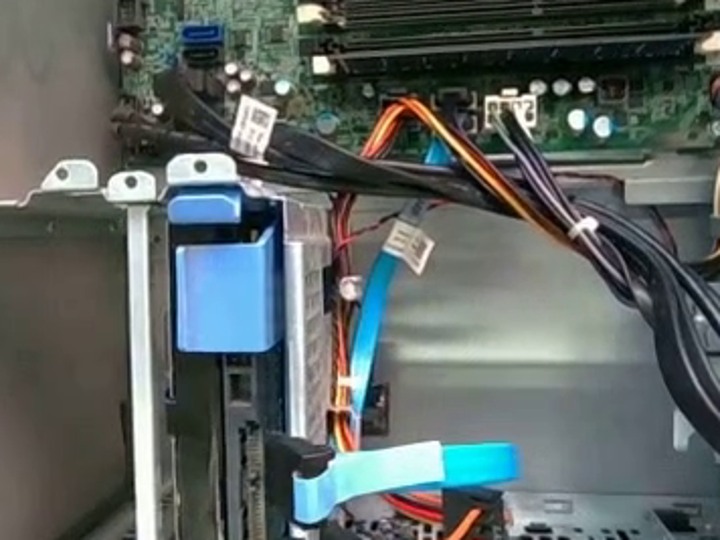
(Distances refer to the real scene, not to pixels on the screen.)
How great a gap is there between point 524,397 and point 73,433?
0.183m

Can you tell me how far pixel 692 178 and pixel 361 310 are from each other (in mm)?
141

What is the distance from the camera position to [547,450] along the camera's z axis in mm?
343

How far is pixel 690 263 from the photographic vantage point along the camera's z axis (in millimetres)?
296

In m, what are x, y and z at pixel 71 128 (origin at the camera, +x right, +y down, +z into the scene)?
(-0.108, -0.053, 0.290)

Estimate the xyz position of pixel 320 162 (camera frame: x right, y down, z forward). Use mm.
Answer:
(-13, -35, 261)

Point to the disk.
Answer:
(225, 282)

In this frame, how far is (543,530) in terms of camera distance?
32.5cm

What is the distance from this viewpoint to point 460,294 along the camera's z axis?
1.127 ft

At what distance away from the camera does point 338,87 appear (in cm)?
32.5

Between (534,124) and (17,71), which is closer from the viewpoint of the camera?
(17,71)

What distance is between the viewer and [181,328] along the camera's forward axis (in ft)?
0.629

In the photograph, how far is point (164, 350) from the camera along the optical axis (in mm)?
201

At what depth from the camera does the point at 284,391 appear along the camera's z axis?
206 millimetres

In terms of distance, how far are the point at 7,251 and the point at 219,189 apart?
0.318 ft

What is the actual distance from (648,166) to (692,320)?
0.105m

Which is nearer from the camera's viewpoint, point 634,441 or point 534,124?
point 534,124

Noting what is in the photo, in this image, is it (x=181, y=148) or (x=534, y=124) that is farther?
(x=534, y=124)
